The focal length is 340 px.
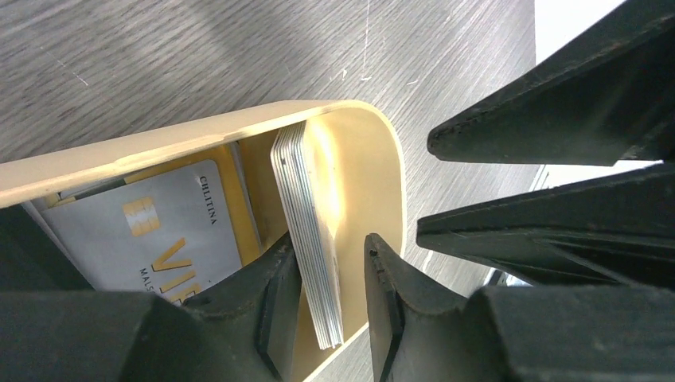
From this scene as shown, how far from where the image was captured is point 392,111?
0.695 ft

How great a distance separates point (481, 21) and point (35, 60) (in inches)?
11.45

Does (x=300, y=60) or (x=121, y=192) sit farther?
(x=300, y=60)

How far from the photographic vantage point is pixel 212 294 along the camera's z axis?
7.6 cm

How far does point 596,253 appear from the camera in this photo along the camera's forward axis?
0.281 feet

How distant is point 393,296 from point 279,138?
2.35 inches

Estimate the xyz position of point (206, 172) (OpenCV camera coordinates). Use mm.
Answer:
(-43, -7, 114)

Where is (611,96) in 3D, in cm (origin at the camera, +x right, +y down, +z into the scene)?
(7.6, -2.7, 9.4)

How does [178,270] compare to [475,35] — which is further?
[475,35]

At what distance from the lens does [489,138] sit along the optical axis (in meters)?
0.119

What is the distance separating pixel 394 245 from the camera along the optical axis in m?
0.166

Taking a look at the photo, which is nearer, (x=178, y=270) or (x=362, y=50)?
(x=178, y=270)

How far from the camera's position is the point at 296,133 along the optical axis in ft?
0.355

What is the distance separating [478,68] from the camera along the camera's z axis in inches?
11.39

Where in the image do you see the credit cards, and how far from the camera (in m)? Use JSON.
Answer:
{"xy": [306, 214], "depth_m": 0.113}

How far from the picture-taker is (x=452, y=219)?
101 mm

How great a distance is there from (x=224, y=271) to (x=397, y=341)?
3.32 inches

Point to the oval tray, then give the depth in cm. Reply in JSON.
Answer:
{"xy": [159, 147], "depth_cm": 8.0}

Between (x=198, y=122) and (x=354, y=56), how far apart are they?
0.098 meters
